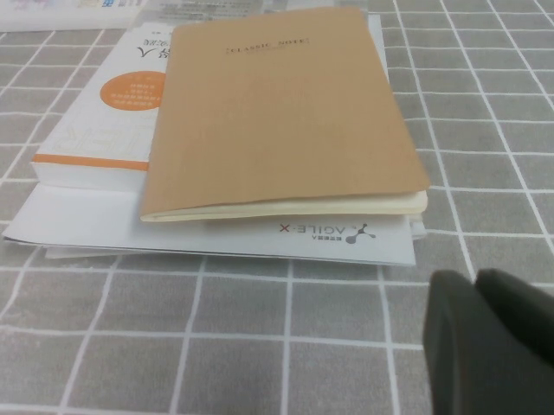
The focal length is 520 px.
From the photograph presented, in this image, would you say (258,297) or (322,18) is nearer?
(258,297)

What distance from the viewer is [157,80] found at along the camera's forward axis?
0.35 metres

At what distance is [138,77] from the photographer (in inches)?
13.93

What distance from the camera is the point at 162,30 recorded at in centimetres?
40.6

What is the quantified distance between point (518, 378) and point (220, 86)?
0.28 meters

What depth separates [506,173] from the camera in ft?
1.11

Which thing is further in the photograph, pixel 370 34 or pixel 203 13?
pixel 203 13

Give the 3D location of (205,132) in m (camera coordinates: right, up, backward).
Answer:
(-0.036, 0.045, -0.292)

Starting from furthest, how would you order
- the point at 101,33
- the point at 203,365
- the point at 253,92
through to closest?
the point at 101,33 > the point at 253,92 > the point at 203,365

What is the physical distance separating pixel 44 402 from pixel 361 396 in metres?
0.14

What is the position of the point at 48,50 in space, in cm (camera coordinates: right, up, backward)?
(-20.3, 14.9, -48.3)

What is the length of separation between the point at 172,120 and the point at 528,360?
0.843ft

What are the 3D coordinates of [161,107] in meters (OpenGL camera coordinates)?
(-0.065, 0.064, -0.316)

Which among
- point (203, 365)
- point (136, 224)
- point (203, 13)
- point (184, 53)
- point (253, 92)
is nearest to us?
point (203, 365)

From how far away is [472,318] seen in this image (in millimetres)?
91

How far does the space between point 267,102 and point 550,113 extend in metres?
0.22

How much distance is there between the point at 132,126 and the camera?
312 mm

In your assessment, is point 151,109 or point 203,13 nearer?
point 151,109

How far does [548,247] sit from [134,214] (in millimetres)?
227

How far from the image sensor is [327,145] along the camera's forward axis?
276 mm

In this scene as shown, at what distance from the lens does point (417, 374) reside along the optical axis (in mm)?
235

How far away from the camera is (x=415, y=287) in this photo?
0.891 ft

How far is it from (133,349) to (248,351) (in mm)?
54
